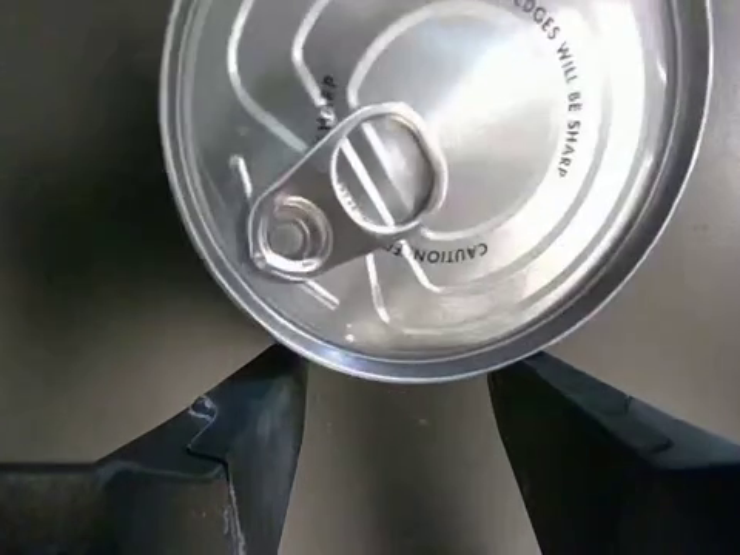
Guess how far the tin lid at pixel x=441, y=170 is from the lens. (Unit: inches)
3.0 in
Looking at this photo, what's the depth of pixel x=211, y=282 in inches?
4.4 in
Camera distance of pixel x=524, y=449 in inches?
3.5 in
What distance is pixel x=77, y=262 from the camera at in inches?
4.1 in
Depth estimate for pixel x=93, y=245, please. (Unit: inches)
4.1 in
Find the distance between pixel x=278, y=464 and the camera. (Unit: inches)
3.1 in
